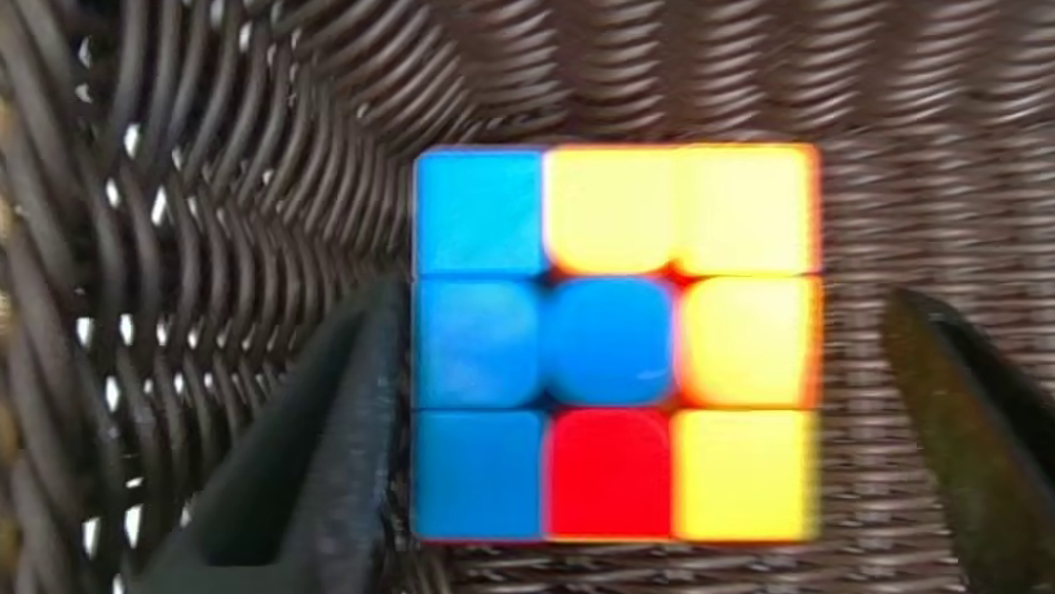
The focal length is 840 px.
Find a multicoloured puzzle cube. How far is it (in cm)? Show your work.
Position in the image: (617, 262)
Edges: (415, 343), (820, 343)
Span in pixels = 820 - 415 = 405 px
Real span: about 5.8 cm
Distance from the camera = focal length * real span / span in pixels = 840 * 5.8 / 405 = 12.0 cm
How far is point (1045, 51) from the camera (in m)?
0.161
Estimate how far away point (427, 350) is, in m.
0.119
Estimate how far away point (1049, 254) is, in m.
0.185
